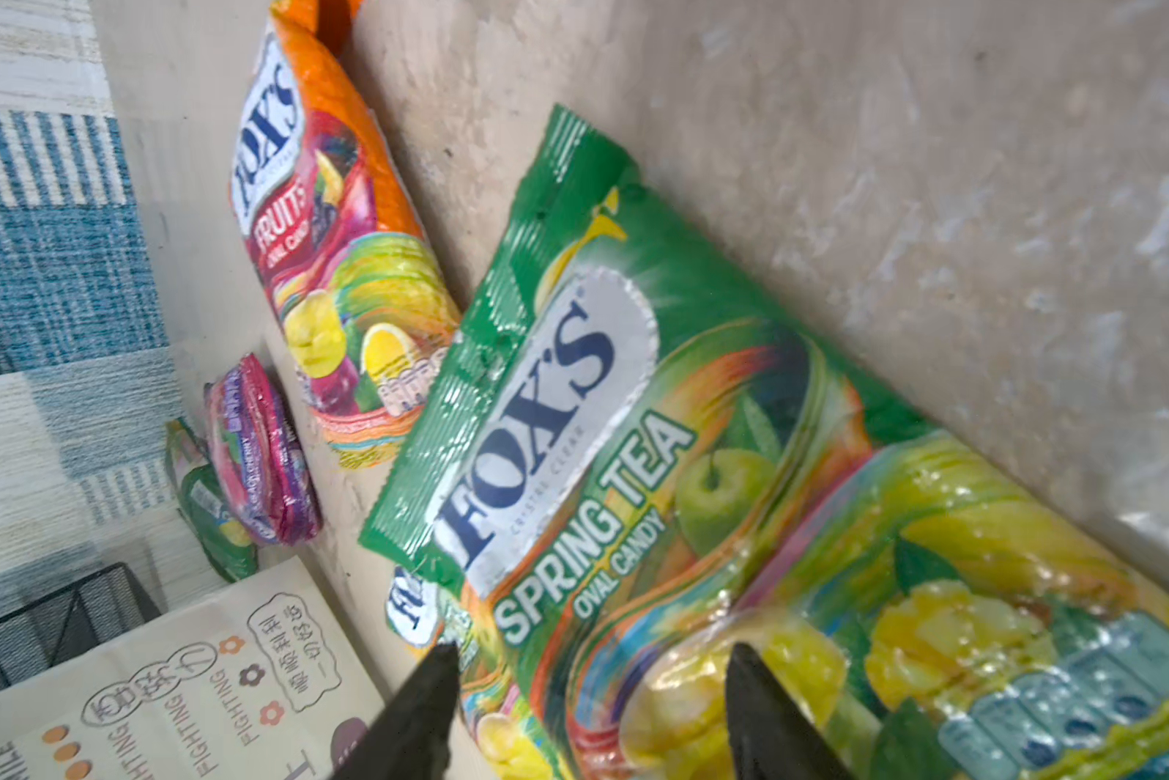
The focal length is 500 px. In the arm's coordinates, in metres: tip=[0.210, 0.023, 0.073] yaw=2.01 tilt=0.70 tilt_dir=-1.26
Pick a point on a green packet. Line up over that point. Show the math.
Green packet: pixel (669, 487)
Going straight down, the gripper lands at: (647, 608)
Gap right in the picture ≈ -0.002 m
Gap up in the picture ≈ 0.025 m
Picture right, in the arm's axes = (cos(yaw), sin(yaw)) = (cos(2.01), sin(2.01)) = (-0.425, 0.905)
Picture up, in the arm's axes = (-sin(yaw), cos(yaw)) = (-0.905, -0.425)
Move = gap right * picture right + gap up * picture up = -0.002 * (-0.425, 0.905) + 0.025 * (-0.905, -0.425) = (-0.022, -0.012) m
New position = tip + move = (0.210, 0.023) + (-0.022, -0.012) = (0.188, 0.011) m
Length of the move = sqrt((-0.022)^2 + (-0.012)^2) = 0.025 m
Lined up already (within 0.02 m)? 0.025 >= 0.02, so no
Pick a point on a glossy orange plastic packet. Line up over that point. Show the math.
Glossy orange plastic packet: pixel (327, 221)
Going straight down, the gripper lands at: (647, 608)
Gap right in the picture ≈ -0.140 m
Gap up in the picture ≈ 0.070 m
Picture right, in the arm's axes = (cos(yaw), sin(yaw)) = (cos(2.01), sin(2.01)) = (-0.425, 0.905)
Picture up, in the arm's axes = (-sin(yaw), cos(yaw)) = (-0.905, -0.425)
Move = gap right * picture right + gap up * picture up = -0.140 * (-0.425, 0.905) + 0.070 * (-0.905, -0.425) = (-0.004, -0.156) m
New position = tip + move = (0.210, 0.023) + (-0.004, -0.156) = (0.206, -0.133) m
Length of the move = sqrt((-0.004)^2 + (-0.156)^2) = 0.156 m
Lined up already (within 0.02 m)? 0.156 >= 0.02, so no
